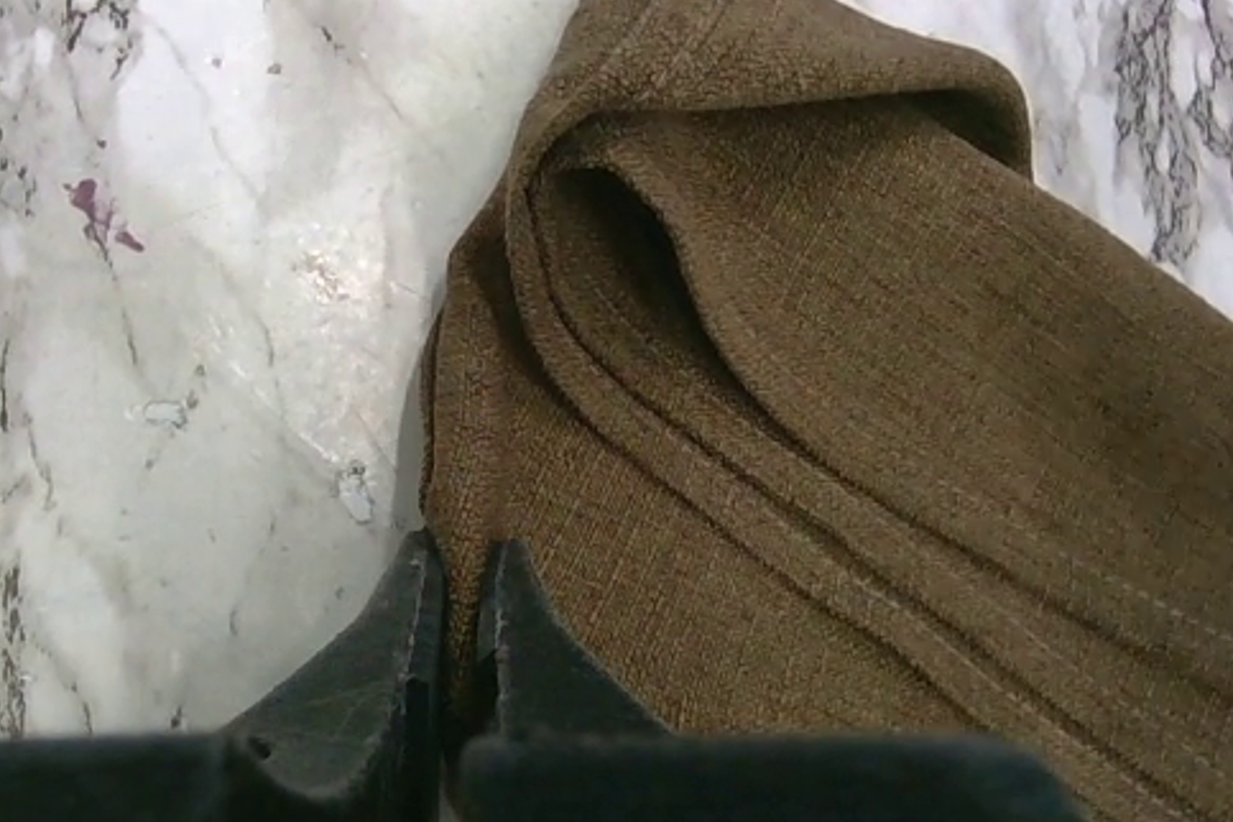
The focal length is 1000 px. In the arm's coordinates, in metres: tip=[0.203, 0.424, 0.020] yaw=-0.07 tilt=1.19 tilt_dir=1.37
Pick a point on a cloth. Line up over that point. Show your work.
Cloth: at (853, 440)
Spot straight below the gripper: (466, 572)
Error right in the picture ≈ 0.063 m
Error up in the picture ≈ 0.022 m
Picture right, in the arm's axes = (cos(yaw), sin(yaw)) = (cos(-0.07), sin(-0.07)) = (0.998, -0.070)
Picture up, in the arm's axes = (-sin(yaw), cos(yaw)) = (0.070, 0.998)
Move = error right · picture right + error up · picture up = 0.063 · (0.998, -0.070) + 0.022 · (0.070, 0.998) = (0.064, 0.018) m
Goal = tip + move = (0.203, 0.424) + (0.064, 0.018) = (0.267, 0.442) m
Length of the move = √(0.064² + 0.018²) = 0.066 m
Lined up already (within 0.02 m)? 0.066 ≥ 0.02, so no
